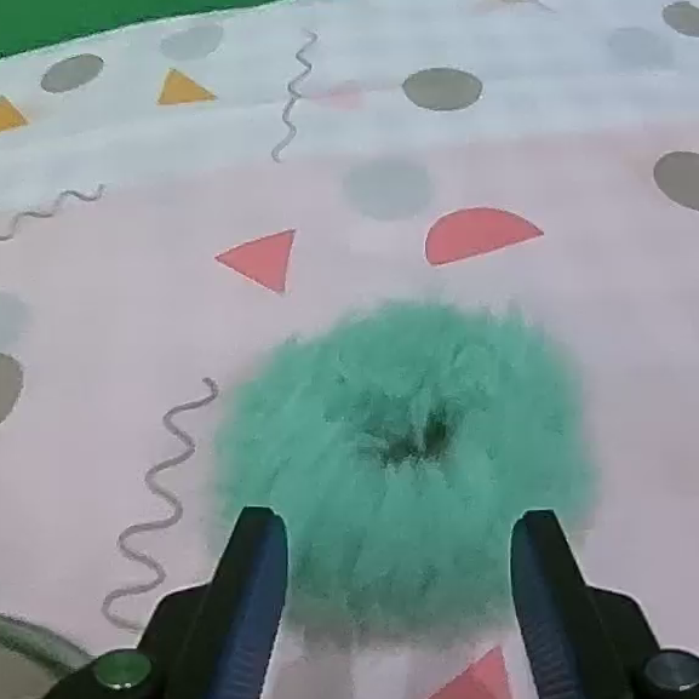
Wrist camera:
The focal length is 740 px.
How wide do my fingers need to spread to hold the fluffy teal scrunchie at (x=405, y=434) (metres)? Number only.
0.080
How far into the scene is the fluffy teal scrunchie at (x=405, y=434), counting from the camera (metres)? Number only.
0.149
